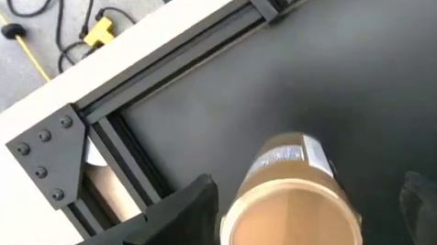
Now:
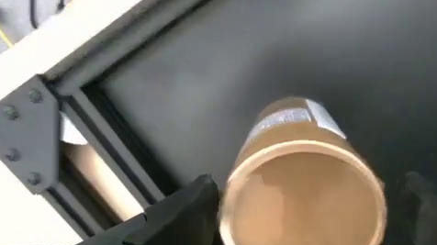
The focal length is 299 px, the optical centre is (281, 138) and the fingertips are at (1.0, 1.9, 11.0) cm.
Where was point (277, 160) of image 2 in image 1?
[272, 193]
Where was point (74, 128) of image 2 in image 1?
[97, 151]
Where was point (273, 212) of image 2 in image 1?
[267, 239]
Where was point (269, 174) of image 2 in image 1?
[265, 205]
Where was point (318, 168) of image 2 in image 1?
[306, 202]
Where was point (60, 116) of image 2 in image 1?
[86, 140]
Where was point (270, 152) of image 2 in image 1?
[267, 187]
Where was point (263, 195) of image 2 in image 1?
[259, 223]
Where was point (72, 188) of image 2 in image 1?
[89, 205]
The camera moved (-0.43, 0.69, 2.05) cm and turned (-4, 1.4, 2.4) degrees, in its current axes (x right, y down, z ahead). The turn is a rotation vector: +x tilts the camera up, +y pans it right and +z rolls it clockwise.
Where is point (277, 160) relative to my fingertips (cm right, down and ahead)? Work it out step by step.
Same point in image 1: (272, 193)
Lens distortion: small
Without the rotation = (272, 193) rotated by (4, -1.4, -2.4) degrees = (267, 172)
Shift in y = 172 − 160 = 12 px
Pixels from centre = 172 − 138 = 34 px
Depth = (focal length × move down − pixels from centre × move ahead) / shift = (299 × 0.69 − 34 × 2.05) / 12 = (206.31 − 69.7) / 12 = 136.61 / 12 = 11.4 cm
Right of the camera = (x − centre x) × depth / focal length = (277 − 281) × 11.4 / 299 = -0.2 cm
Down from the camera = (y − centre y) × depth / focal length = (160 − 138) × 11.4 / 299 = 0.8 cm
From the fingertips = (right, down, depth) − fingertips = (-0.2, 0.8, 11.4) − (1.0, 1.9, 11.0) = (-1.2, -1.1, 0.4) cm
Between the fingers? maybe
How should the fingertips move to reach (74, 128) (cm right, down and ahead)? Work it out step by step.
Same point in image 1: (97, 151)
Lens distortion: small
Without the rotation = (97, 151) rotated by (4, -1.4, -2.4) degrees = (87, 138)
Shift in x = 87 − 74 = 13 px
Pixels from centre = 87 − 281 = -194 px
Depth = (focal length × move right − pixels from centre × move ahead) / shift = (299 × (-0.43) − (-194) × 2.05) / 13 = (-128.57 − (-397.7)) / 13 = 269.13 / 13 = 20.7 cm
Right of the camera ≈ -14.5 cm
Down from the camera ≈ -0.7 cm
From the fingertips = (right, down, depth) − fingertips = (-14.5, -0.7, 20.7) − (1.0, 1.9, 11.0) = (-15.5, -2.6, 9.7) cm
Between the fingers? no
